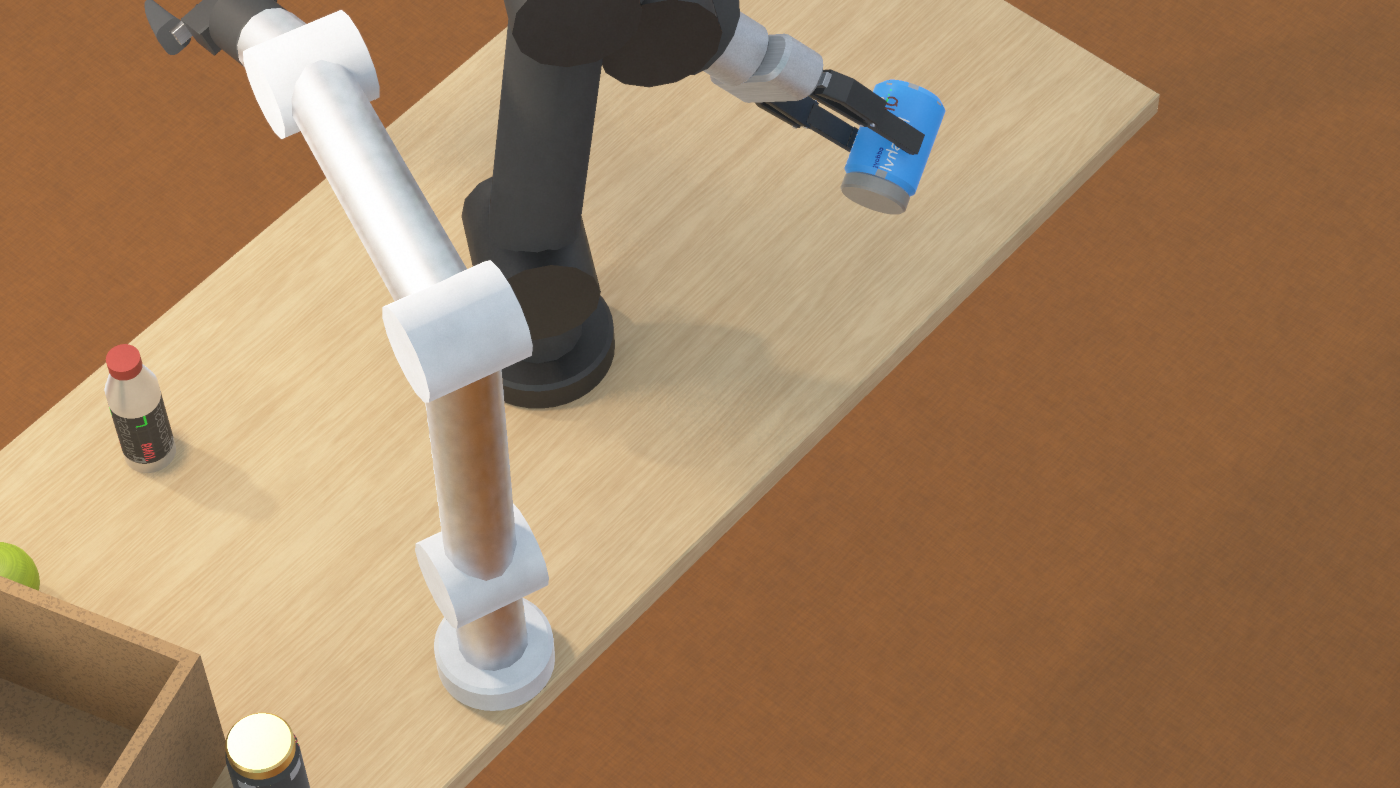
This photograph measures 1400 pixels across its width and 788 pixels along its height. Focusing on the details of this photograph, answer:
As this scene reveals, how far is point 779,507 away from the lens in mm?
3952

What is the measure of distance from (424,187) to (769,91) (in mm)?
480

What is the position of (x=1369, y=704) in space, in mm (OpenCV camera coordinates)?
(786, 365, 3771)

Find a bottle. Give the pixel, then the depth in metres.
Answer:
(138,411), 2.820 metres

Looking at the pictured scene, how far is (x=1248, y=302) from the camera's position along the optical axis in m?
4.117

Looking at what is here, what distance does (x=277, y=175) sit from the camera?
4279 mm

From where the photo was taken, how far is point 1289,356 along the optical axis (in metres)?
4.066

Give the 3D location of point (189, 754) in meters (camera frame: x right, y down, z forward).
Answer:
(-0.419, 0.296, 2.635)

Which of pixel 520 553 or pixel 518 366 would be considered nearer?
pixel 520 553

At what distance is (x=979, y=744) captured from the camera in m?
3.753

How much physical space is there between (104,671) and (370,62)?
55.5cm

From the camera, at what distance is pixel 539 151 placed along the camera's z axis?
8.792 feet

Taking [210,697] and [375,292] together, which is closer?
[210,697]

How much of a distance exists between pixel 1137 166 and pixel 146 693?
6.483 feet

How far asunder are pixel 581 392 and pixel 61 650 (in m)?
0.538

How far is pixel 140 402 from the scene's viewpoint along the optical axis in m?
2.814

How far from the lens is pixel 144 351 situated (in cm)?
297.6

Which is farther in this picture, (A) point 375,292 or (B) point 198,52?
(B) point 198,52
